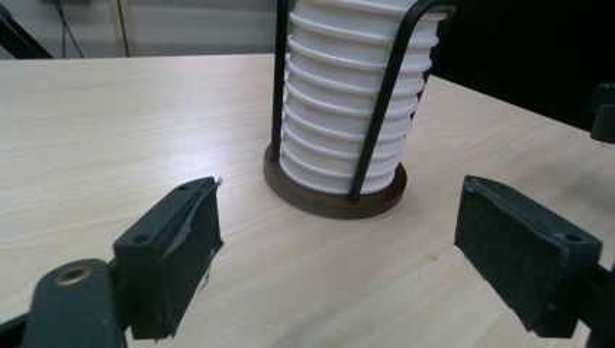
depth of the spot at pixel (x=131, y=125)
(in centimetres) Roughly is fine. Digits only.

27

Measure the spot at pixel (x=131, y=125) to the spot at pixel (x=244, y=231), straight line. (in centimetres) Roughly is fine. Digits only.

16

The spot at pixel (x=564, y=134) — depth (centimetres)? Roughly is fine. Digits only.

40

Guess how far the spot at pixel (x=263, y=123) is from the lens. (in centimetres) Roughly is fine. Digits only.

31

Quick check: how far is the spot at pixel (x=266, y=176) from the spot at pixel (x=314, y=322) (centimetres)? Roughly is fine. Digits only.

11

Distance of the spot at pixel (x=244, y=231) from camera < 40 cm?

Yes

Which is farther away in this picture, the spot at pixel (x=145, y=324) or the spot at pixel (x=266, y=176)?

spot at pixel (x=266, y=176)

